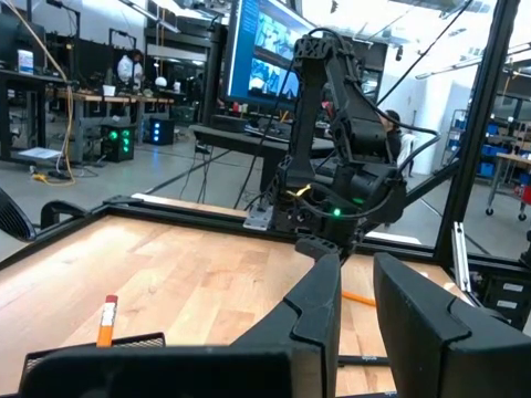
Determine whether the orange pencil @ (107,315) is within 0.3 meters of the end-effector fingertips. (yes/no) yes
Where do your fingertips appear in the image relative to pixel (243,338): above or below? above
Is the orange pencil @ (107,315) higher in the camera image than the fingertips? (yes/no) no
